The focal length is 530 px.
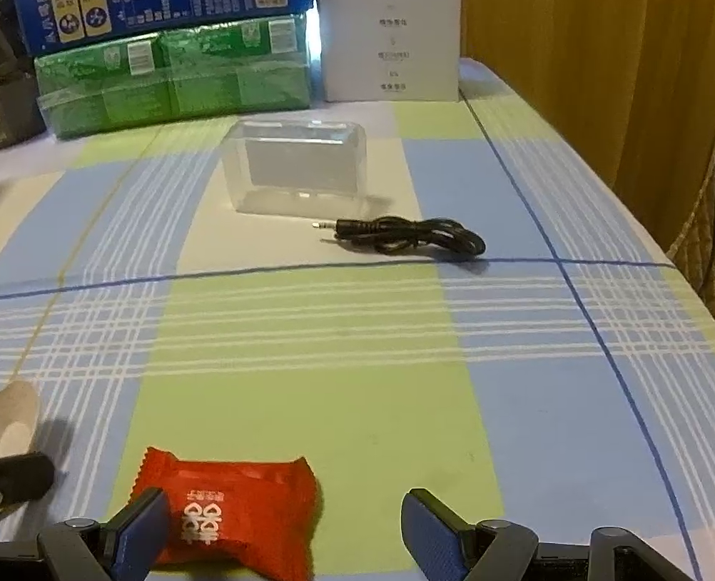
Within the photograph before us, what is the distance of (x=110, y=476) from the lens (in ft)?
0.604

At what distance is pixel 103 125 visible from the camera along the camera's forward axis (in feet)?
1.540

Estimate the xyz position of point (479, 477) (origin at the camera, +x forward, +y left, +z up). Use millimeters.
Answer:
(189, -47, -69)

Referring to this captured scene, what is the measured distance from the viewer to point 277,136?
30.6cm

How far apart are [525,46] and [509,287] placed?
521mm

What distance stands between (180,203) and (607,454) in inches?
11.90

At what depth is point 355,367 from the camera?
23.5 cm

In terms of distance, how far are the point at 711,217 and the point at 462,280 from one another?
0.645 m

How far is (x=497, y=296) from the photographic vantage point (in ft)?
0.900

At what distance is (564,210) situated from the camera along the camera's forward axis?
347 mm

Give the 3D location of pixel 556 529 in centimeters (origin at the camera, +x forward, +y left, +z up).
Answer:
(17.0, -7.5, -8.3)

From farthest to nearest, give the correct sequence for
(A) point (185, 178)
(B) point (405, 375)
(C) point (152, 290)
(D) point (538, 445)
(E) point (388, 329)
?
(A) point (185, 178) > (C) point (152, 290) > (E) point (388, 329) > (B) point (405, 375) > (D) point (538, 445)

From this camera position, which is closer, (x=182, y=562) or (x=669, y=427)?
(x=182, y=562)

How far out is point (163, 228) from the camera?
33.0cm

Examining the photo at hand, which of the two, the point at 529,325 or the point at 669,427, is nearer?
the point at 669,427

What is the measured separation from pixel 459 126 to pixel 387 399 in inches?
12.39

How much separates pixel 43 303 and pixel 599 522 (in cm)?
30.3

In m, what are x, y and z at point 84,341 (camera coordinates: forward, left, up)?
(0.248, 0.139, -0.023)

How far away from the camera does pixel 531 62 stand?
66.6cm

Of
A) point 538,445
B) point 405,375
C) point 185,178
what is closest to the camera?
point 538,445

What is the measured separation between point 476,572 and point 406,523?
0.058 meters

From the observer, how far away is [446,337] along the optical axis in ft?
0.818

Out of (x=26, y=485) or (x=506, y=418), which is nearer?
(x=26, y=485)
